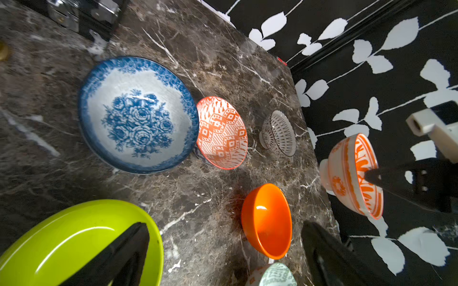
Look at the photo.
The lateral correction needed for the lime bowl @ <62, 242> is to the left.
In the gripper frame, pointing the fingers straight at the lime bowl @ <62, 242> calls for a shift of 0.148m left and 0.057m down.
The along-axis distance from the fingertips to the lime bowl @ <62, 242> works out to 0.028m.
